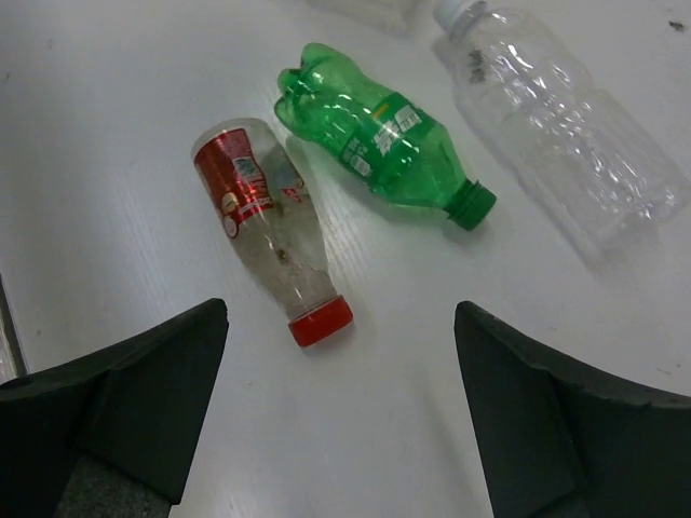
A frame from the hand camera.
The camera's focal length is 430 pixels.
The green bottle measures 6 centimeters across.
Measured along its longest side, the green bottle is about 16 centimeters.
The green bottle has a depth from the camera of 26 centimeters.
